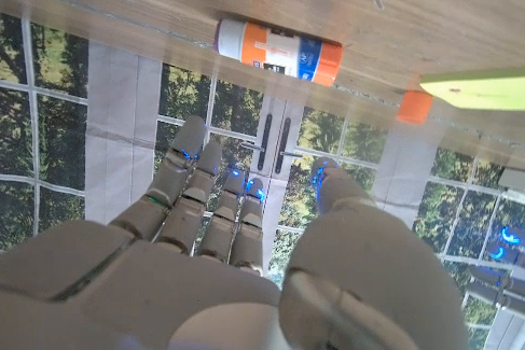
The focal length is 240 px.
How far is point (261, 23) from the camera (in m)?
0.185
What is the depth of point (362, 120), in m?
0.524
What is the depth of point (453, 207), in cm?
66.2
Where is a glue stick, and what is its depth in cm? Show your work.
Location: (301, 56)
Endpoints: (216, 35), (339, 66)
Apparent size = √((339 − 216)² + (66 − 35)²) = 127 px
Actual size ≈ 10.1 cm
Distance = focal length × actual size ÷ apparent size = 240 × 10.1 ÷ 127 = 19.1 cm
